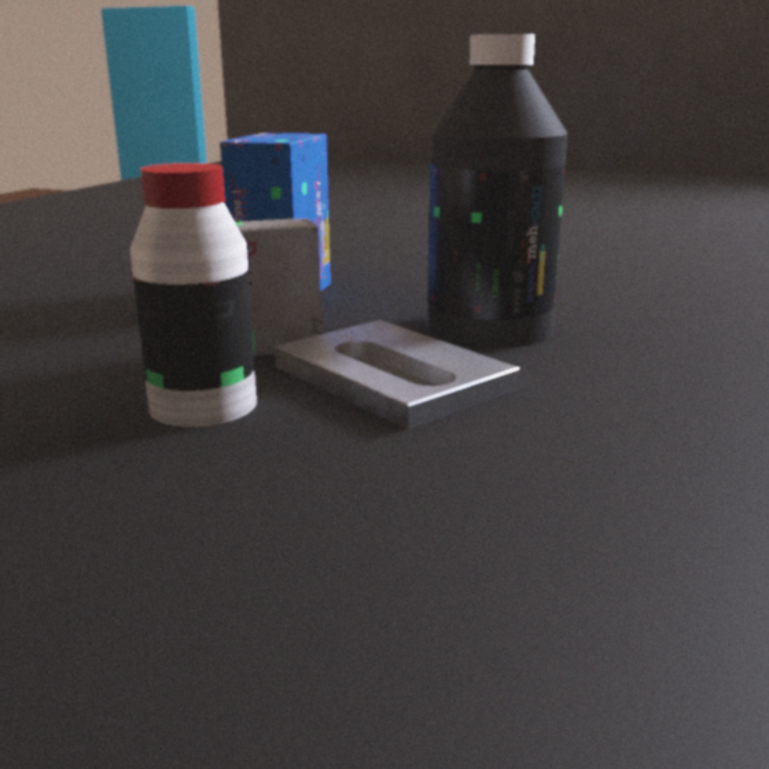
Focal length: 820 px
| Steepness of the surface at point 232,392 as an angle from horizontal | 90 degrees |
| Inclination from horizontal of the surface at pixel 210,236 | 65 degrees |
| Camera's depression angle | 21 degrees |
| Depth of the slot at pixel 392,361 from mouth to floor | 0.009m |
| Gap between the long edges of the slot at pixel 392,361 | 0.022m |
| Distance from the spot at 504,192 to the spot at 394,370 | 0.098m |
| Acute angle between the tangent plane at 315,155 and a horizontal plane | 90 degrees |
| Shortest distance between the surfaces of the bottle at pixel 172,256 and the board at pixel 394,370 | 0.027m |
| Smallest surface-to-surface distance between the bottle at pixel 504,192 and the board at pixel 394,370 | 0.023m |
